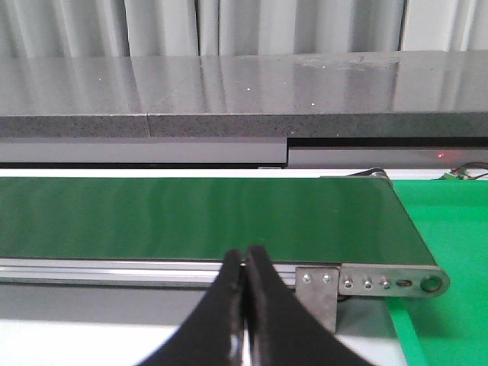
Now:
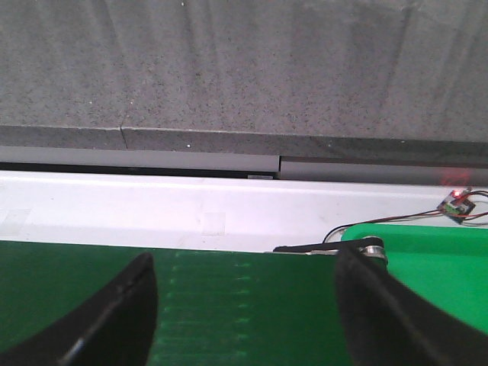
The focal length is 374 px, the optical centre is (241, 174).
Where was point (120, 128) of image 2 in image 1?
[146, 114]
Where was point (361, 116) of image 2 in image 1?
[356, 104]
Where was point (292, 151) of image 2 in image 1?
[298, 131]
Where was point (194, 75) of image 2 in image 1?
[210, 92]
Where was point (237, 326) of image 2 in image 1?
[252, 214]
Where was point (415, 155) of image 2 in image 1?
[410, 130]
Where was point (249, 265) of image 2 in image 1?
[262, 183]
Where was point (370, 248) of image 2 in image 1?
[374, 173]
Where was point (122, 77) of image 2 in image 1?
[149, 94]
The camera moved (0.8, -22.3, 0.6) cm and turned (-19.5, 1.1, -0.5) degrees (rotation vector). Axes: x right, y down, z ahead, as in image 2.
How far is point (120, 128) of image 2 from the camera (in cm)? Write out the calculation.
Match in image 1: (146, 114)
Lens distortion: small
Corrected for the turn = (146, 114) rotated by (19.5, -1.1, 0.5) degrees = (127, -32)
Parallax in y = -32 - 128 = -160 px
Pixels from centre = -32 - 174 = -206 px
Depth = (focal length · move down - pixels from centre · move ahead) / parallax = (374 · (-22.3) - (-206) · 0.6) / (-160) = (-8340.2 - (-123.6)) / (-160) = -8216.6 / (-160) = 51.4 cm
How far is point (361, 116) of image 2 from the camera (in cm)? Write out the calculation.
Match in image 1: (356, 104)
Lens distortion: small
Corrected for the turn = (356, 104) rotated by (19.5, -1.1, 0.5) degrees = (364, -41)
Parallax in y = -41 - 116 = -157 px
Pixels from centre = -41 - 174 = -215 px
Depth = (focal length · move down - pixels from centre · move ahead) / parallax = (374 · (-22.3) - (-215) · 0.6) / (-157) = (-8340.2 - (-129)) / (-157) = -8211.2 / (-157) = 52.3 cm
